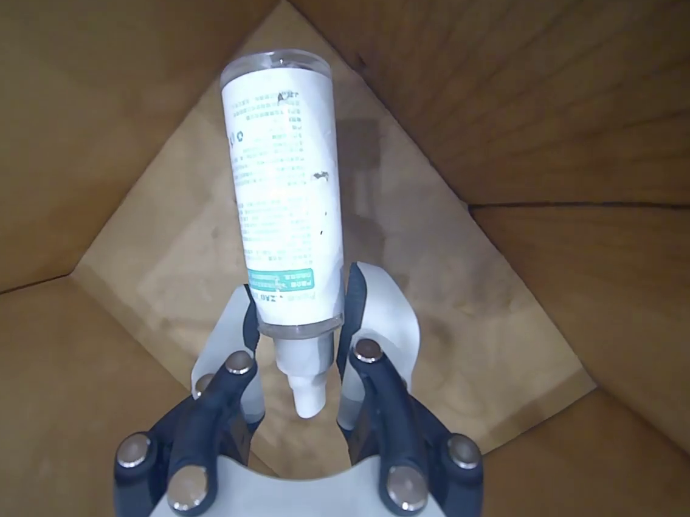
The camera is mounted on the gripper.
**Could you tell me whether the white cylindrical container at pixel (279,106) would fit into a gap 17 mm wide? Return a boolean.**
False

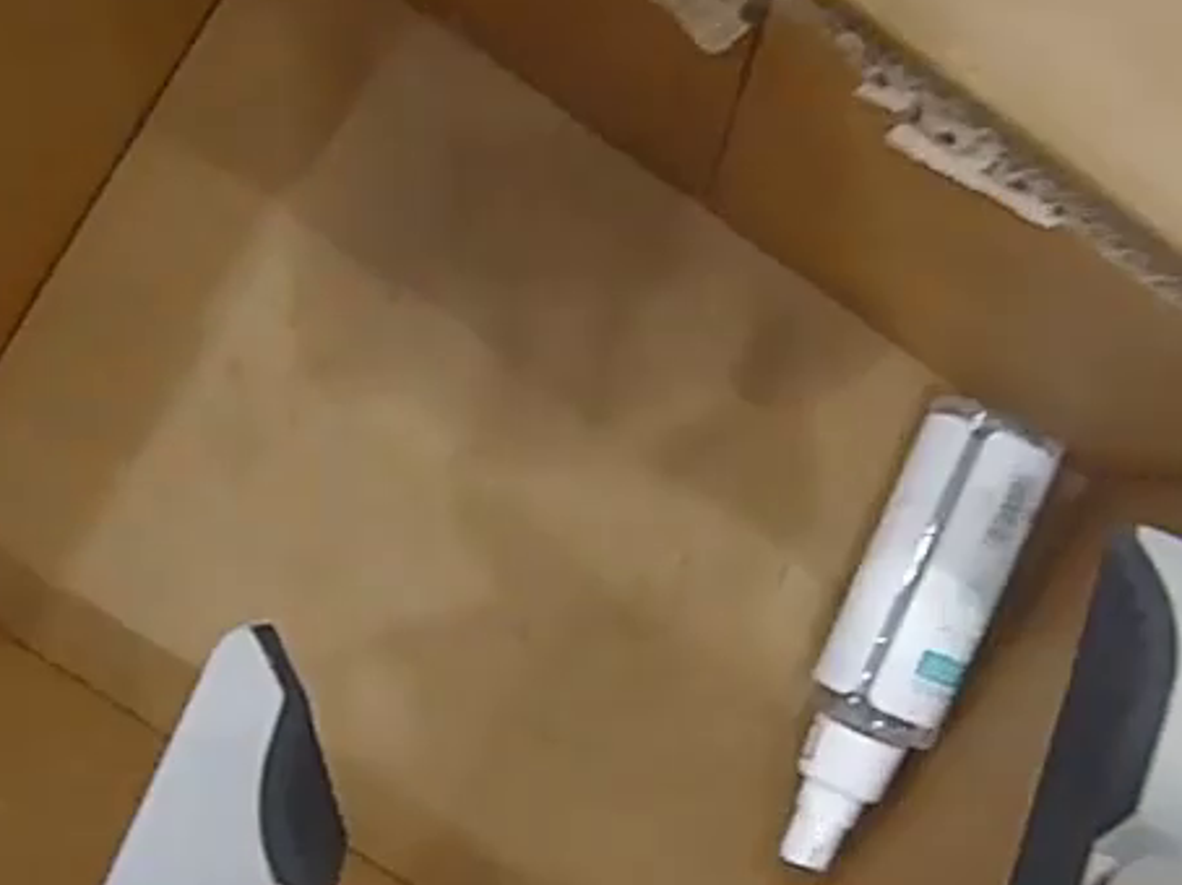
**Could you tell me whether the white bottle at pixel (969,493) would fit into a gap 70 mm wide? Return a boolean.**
True

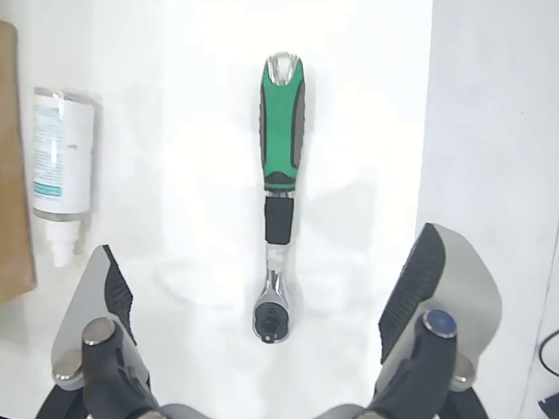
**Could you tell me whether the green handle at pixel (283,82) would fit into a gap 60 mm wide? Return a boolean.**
True

